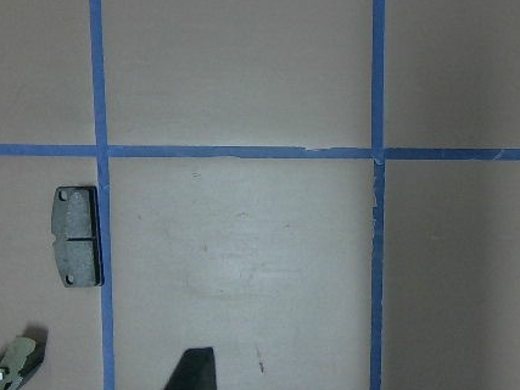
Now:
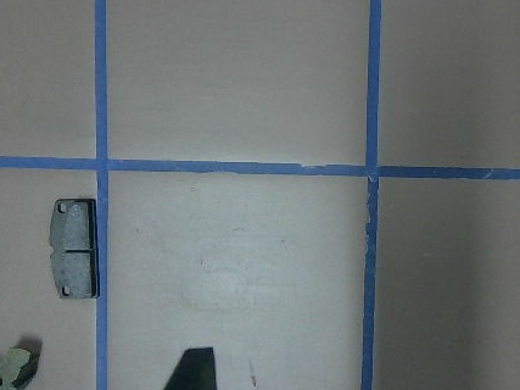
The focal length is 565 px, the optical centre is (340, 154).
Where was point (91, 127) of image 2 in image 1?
[90, 113]
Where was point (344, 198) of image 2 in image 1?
[349, 181]
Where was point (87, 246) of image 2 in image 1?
[89, 234]
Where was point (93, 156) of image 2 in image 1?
[92, 143]
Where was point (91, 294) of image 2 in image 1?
[95, 282]
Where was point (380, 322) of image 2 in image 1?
[388, 307]
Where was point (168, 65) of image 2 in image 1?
[166, 47]
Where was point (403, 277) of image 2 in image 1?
[411, 261]
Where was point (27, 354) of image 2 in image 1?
[33, 342]
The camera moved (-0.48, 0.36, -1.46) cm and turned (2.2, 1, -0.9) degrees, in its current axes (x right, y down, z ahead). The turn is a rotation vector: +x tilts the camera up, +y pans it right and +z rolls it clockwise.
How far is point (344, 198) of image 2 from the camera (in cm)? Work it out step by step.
Match in image 1: (349, 181)
Lens distortion: small
Corrected for the turn = (349, 181) rotated by (-2.2, -1, 0.9) degrees = (339, 203)
Parallax in x = 339 − 344 = -5 px, too small to triangulate
Estimated depth ≈ 50.4 cm
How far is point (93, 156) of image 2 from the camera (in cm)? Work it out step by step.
Match in image 1: (92, 143)
Lens distortion: small
Corrected for the turn = (92, 143) rotated by (-2.2, -1, 0.9) degrees = (80, 161)
Parallax in x = 80 − 93 = -13 px
Pixels from centre = 80 − 340 = -260 px
Depth = (focal length × move right − pixels from centre × move ahead) / parallax = (565 × (-0.48) − (-260) × (-1.46)) / (-13) = (-271.2 − 379.6) / (-13) = -650.8 / (-13) = 50.1 cm
